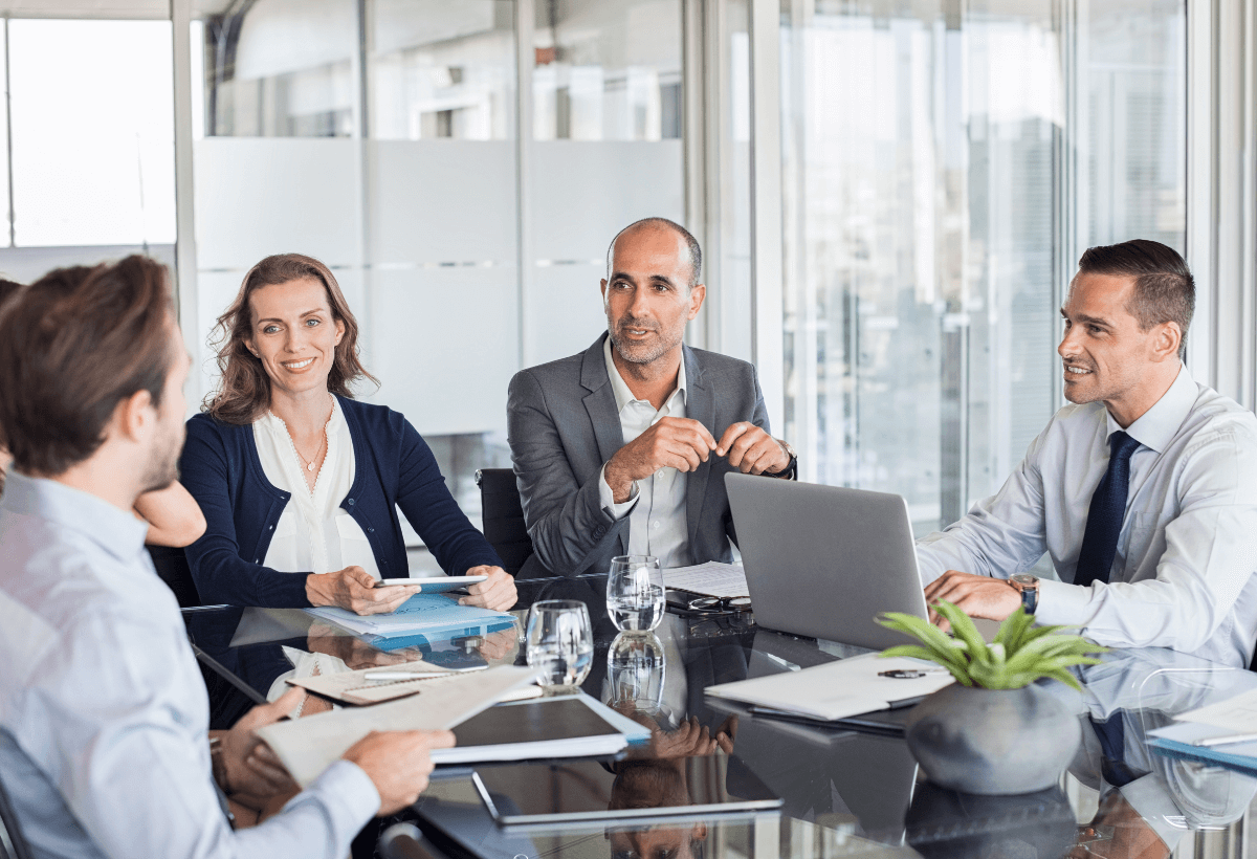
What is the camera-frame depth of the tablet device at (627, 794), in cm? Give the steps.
Edge pixels: (481, 798), (759, 782)
True span across the view ≈ 28.0 cm
Span in the image = sqrt((759 - 481)^2 + (798 - 782)^2) = 278 px
Focal length ≈ 1210 px
Depth = focal length * true span / span in the image = 1210 * 28.0 / 278 = 121.9 cm
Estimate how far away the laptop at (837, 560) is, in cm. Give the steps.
Edge pixels: (742, 563), (917, 563)
True span across the view ≈ 26.1 cm
Span in the image = 917 - 742 = 175 px
Depth = focal length * true span / span in the image = 1210 * 26.1 / 175 = 180.5 cm
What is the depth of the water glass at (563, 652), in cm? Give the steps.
Edge pixels: (559, 600), (559, 693)
True span across the view ≈ 11.2 cm
Span in the image = 693 - 600 = 93 px
Depth = focal length * true span / span in the image = 1210 * 11.2 / 93 = 145.7 cm
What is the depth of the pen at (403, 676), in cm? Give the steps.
Edge pixels: (364, 675), (449, 675)
True span across the view ≈ 11.0 cm
Span in the image = 449 - 364 = 85 px
Depth = focal length * true span / span in the image = 1210 * 11.0 / 85 = 156.6 cm
